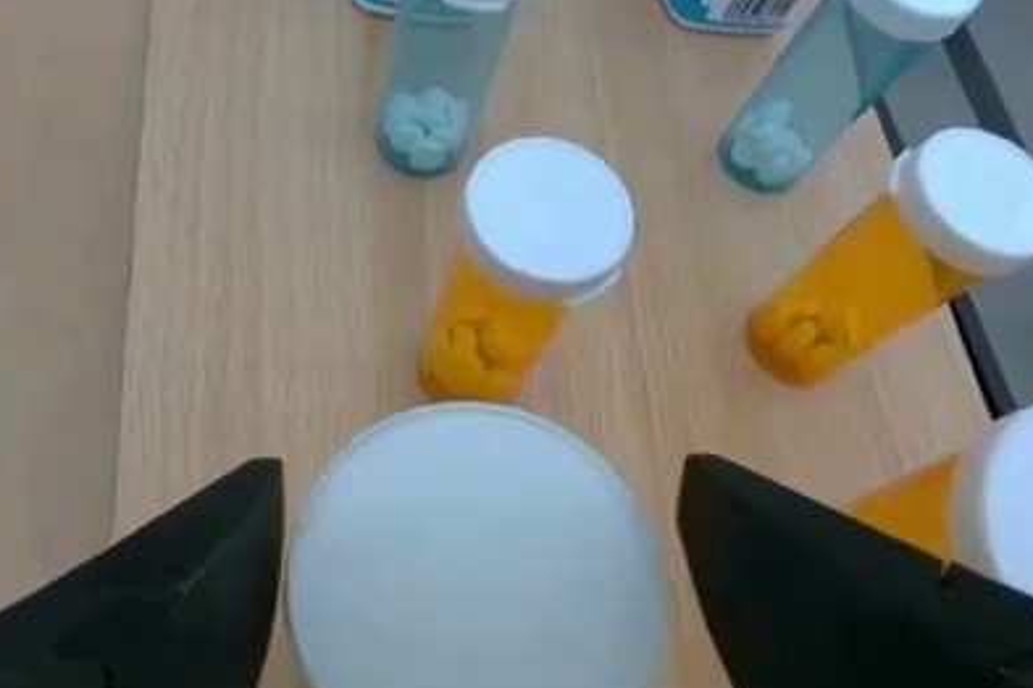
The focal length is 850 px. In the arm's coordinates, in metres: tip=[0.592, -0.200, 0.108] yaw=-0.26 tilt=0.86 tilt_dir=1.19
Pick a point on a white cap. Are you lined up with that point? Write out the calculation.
White cap: at (461, 589)
Spot straight below the gripper: (480, 487)
Gap right in the picture ≈ -0.006 m
Gap up in the picture ≈ -0.015 m
Picture right, in the arm's axes = (cos(yaw), sin(yaw)) = (cos(-0.26), sin(-0.26)) = (0.966, -0.257)
Picture up, in the arm's axes = (-sin(yaw), cos(yaw)) = (0.257, 0.966)
Move = gap right × picture right + gap up × picture up = -0.006 × (0.966, -0.257) + (-0.015) × (0.257, 0.966) = (-0.010, -0.013) m
Target = tip + move = (0.592, -0.200) + (-0.010, -0.013) = (0.582, -0.213) m
Length of the move = √((-0.010)² + (-0.013)²) = 0.016 m
Lined up (within 0.02 m)? 0.016 < 0.02, so yes
